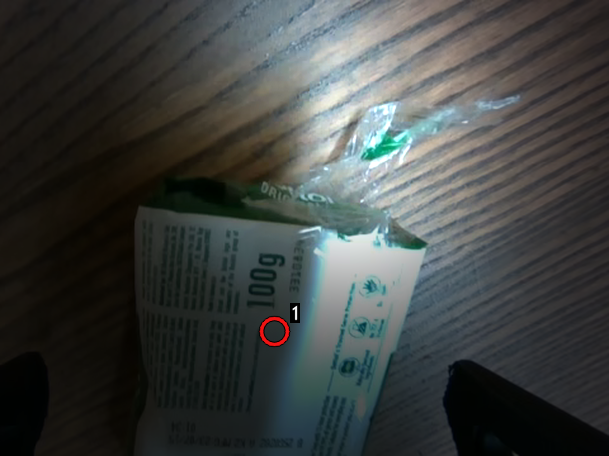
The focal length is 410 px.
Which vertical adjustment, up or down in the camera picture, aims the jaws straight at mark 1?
up
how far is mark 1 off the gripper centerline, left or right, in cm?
0.6 centimetres right
